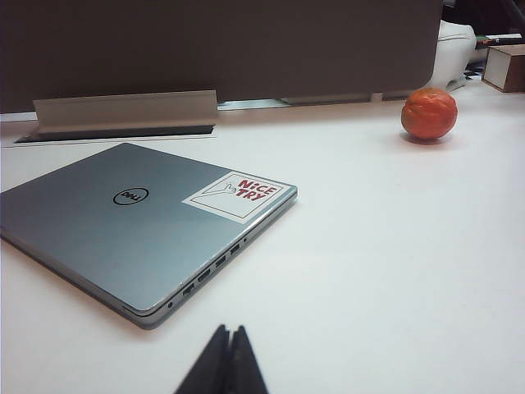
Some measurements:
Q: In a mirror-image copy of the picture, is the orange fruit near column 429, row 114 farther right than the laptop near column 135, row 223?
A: No.
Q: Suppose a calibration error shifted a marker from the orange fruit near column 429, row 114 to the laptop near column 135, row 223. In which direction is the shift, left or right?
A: Left.
